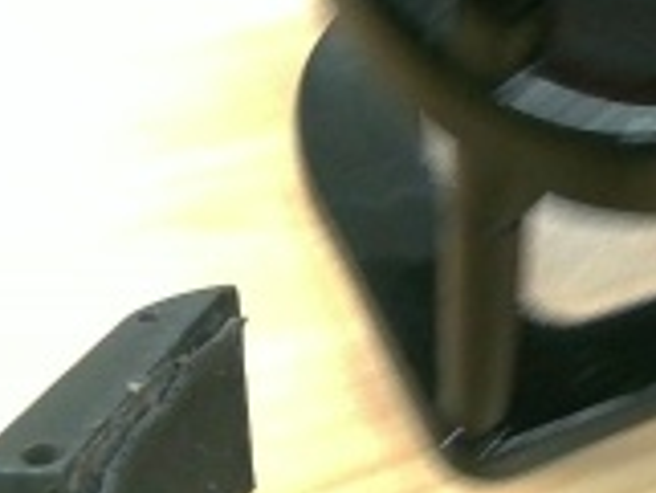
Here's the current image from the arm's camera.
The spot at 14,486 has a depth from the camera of 6.7 cm.
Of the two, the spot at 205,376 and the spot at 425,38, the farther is the spot at 425,38.
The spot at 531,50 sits 13.5 cm from the camera.
